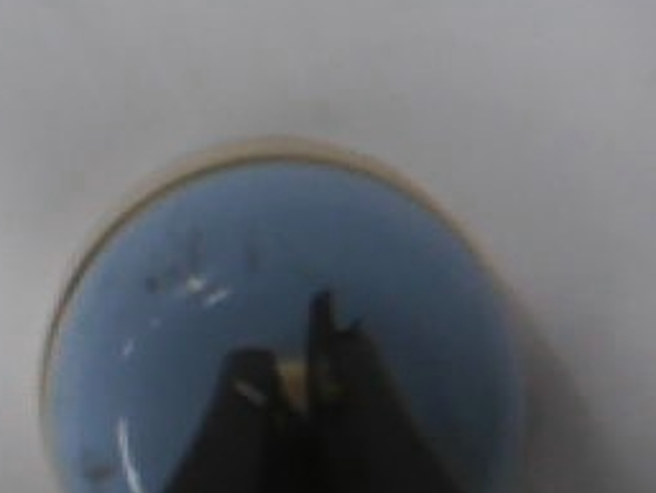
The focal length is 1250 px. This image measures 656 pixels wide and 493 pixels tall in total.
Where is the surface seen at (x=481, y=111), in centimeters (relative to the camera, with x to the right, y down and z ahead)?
(2.2, -1.9, 17.7)

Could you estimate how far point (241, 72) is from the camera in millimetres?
172

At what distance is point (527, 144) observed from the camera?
0.585 ft

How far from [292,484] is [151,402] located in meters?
0.047

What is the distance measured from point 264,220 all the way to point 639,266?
0.212 ft

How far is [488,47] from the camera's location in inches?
6.92

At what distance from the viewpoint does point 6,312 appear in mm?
173

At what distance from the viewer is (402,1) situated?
0.569 ft

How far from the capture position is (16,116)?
16.9cm

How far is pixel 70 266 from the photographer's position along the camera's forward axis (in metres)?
0.172

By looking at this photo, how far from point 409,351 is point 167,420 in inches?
1.10

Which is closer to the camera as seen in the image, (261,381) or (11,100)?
(261,381)

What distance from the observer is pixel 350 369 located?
0.109m

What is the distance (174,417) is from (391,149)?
54 millimetres

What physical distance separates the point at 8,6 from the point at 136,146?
0.026 m

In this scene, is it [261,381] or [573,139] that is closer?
[261,381]

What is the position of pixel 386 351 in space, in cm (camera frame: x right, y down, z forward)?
(0.7, 1.2, 14.3)

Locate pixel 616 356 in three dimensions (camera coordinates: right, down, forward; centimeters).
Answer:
(4.1, 1.5, 18.4)

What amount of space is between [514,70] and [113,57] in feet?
0.184

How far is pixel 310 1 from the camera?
0.564ft
